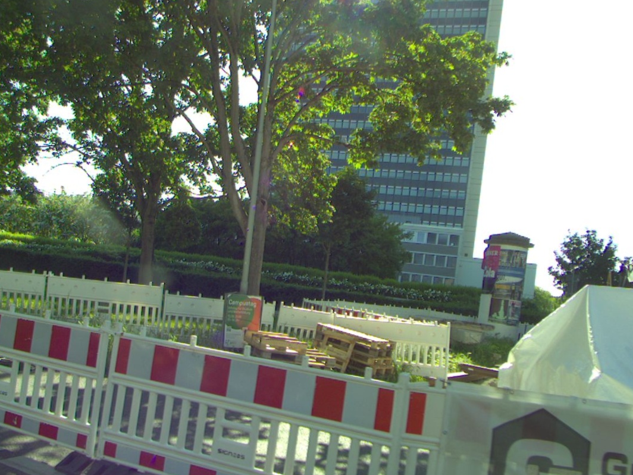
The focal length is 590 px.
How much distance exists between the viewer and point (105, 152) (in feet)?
64.6

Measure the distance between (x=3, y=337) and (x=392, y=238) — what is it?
41655 millimetres

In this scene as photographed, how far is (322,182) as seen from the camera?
1885 centimetres

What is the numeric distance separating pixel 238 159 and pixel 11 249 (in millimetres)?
25994

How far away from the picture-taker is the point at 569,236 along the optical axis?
146 feet

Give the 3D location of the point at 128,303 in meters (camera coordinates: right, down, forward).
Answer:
(-3.43, 1.14, 10.30)

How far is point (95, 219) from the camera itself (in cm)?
5096

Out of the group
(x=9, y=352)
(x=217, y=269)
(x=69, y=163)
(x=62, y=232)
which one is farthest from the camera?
(x=62, y=232)

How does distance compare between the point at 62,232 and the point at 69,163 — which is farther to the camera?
the point at 62,232

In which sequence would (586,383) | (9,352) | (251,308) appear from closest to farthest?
(9,352), (251,308), (586,383)

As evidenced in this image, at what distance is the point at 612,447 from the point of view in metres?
3.78

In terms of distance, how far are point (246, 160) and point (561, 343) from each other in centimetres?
742

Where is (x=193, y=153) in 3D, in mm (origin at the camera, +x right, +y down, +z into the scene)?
(-3586, -2340, 16909)

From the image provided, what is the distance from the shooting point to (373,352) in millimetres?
10153

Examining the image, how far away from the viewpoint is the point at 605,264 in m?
42.7

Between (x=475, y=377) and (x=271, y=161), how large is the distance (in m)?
6.38

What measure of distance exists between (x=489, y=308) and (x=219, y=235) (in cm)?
3191

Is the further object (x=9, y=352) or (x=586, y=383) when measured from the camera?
(x=586, y=383)

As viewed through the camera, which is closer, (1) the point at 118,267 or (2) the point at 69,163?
(2) the point at 69,163

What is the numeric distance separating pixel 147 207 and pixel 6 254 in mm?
18974

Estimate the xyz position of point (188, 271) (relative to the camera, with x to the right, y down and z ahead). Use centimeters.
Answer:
(-809, 203, 3622)

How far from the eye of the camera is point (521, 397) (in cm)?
1224

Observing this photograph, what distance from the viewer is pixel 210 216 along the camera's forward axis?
47.2m
